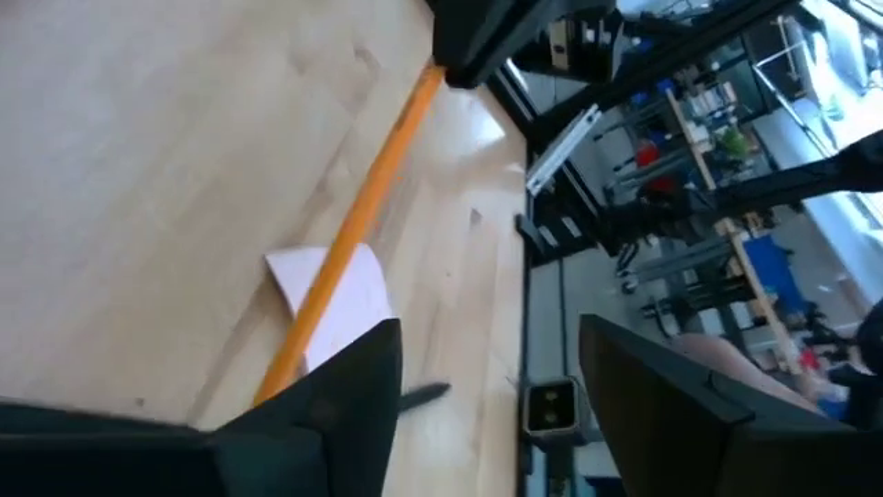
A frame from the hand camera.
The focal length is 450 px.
In this camera frame, the fingers aim at the pencil at pixel (351, 236) once they move up.
For alignment with the pencil at pixel (351, 236), the direction of travel is left.
Along the tool axis, the pencil at pixel (351, 236) sits beyond the tool tip by 3 centimetres.
